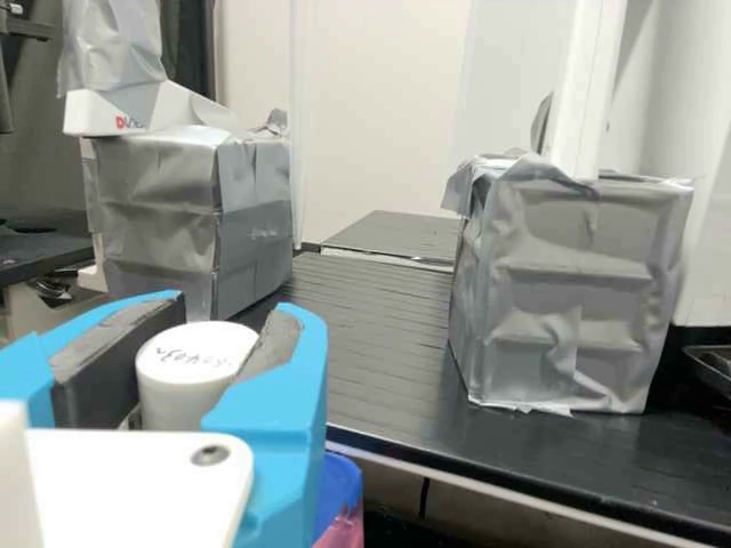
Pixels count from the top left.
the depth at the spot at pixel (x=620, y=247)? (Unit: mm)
~225 mm.
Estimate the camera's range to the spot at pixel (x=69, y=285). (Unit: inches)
~15.1 in.
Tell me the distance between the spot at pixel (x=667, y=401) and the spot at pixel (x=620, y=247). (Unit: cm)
~9.5 cm.
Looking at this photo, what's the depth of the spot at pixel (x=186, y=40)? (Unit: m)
~1.064 m.
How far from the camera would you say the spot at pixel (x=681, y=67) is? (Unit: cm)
~25.1 cm.
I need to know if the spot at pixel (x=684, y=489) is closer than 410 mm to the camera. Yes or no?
Yes.
